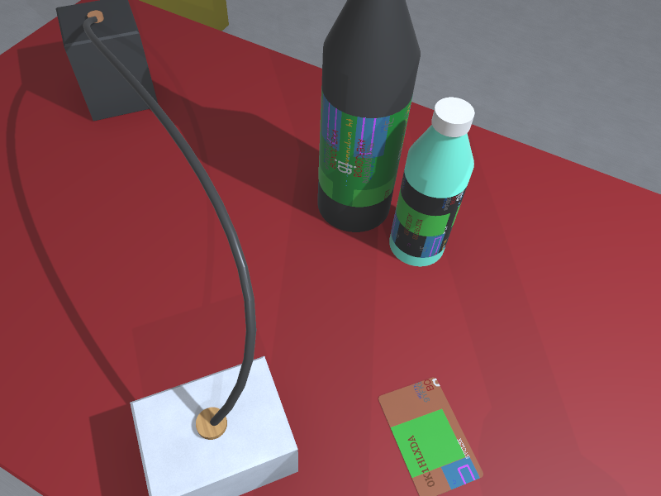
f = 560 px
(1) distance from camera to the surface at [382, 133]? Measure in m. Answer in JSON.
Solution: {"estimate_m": 0.461}
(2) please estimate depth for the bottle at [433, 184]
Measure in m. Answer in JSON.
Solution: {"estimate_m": 0.451}
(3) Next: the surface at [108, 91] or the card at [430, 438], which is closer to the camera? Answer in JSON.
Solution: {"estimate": "card at [430, 438]"}
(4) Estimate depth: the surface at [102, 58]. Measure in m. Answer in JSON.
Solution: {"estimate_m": 0.587}
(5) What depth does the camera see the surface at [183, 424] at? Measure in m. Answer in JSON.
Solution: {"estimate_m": 0.386}
